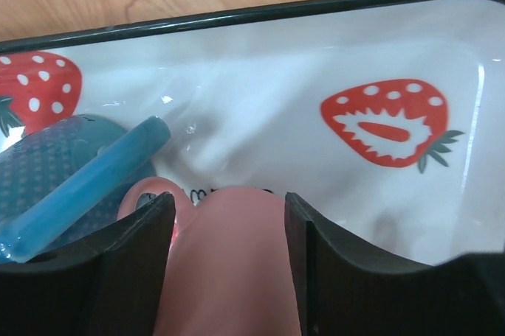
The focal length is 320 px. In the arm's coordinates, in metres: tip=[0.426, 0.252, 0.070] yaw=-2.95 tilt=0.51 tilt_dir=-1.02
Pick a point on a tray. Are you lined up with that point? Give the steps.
Tray: at (369, 98)
Where the gripper would land: (245, 165)
Offset right in the picture ≈ 0.063 m
Offset up in the picture ≈ 0.043 m
Picture right, in the arm's axes = (cos(yaw), sin(yaw)) = (cos(-2.95), sin(-2.95)) = (-0.982, -0.190)
Picture up, in the arm's axes = (-sin(yaw), cos(yaw)) = (0.190, -0.982)
Move = offset right × picture right + offset up × picture up = 0.063 × (-0.982, -0.190) + 0.043 × (0.190, -0.982) = (-0.054, -0.054) m
Goal = tip + move = (0.426, 0.252) + (-0.054, -0.054) = (0.372, 0.198) m
Distance to move = √((-0.054)² + (-0.054)²) = 0.076 m
Lined up (within 0.02 m)? 0.076 ≥ 0.02, so no
